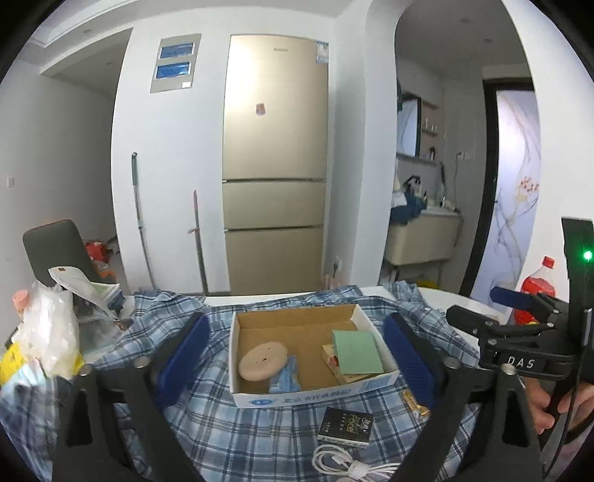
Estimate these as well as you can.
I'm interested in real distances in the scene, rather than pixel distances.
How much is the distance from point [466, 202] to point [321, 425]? roughly 215.2 cm
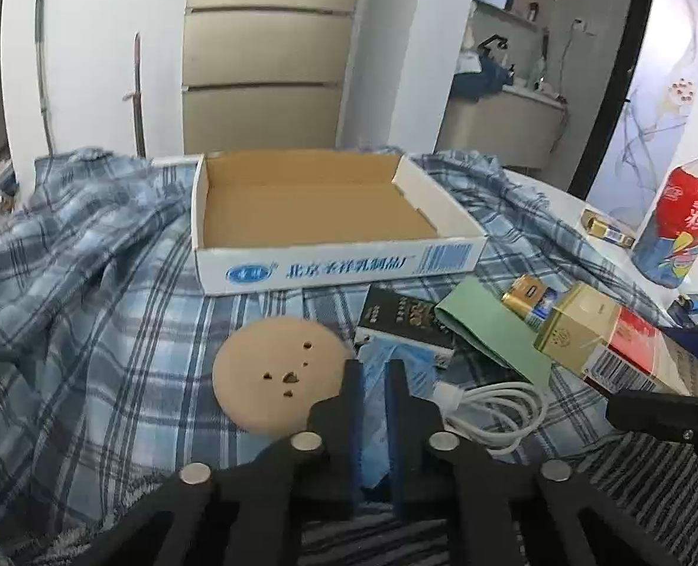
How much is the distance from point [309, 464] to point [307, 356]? roughly 12.7 cm
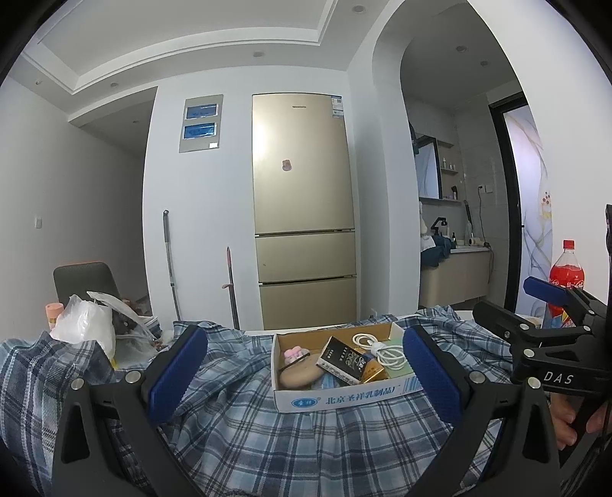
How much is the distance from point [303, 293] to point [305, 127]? roughly 89.2 cm
